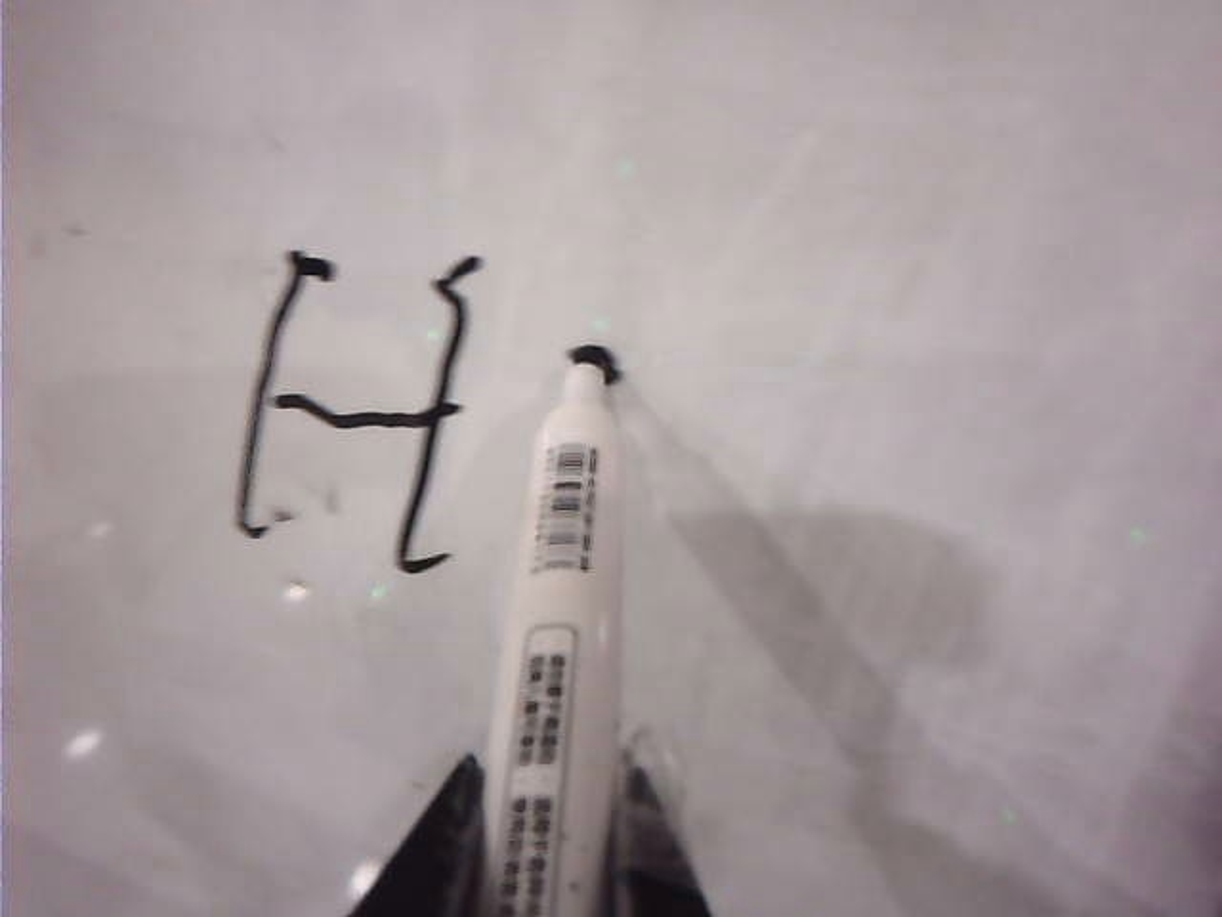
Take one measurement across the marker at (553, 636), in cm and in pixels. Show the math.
Real size: about 1.4 cm
Endpoints: (504, 635), (618, 638)
Size in pixels = sqrt((618 - 504)^2 + (638 - 635)^2) = 114 px
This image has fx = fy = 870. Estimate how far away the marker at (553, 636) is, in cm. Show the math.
Distance = focal length * real size / size in pixels = 870 * 1.4 / 114 = 10.7 cm
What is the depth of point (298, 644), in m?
0.203
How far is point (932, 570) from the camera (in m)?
0.150
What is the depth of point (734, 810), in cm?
17.8
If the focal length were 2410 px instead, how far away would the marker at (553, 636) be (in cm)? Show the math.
Distance = focal length * real size / size in pixels = 2410 * 1.4 / 114 = 29.6 cm
